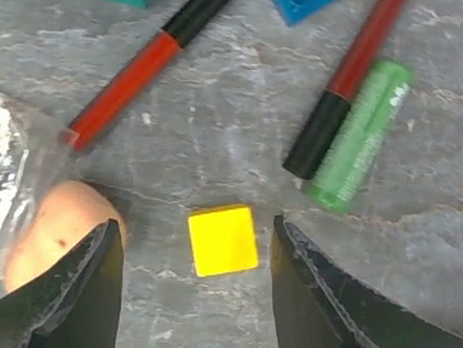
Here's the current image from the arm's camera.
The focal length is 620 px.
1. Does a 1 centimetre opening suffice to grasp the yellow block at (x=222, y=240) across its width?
No
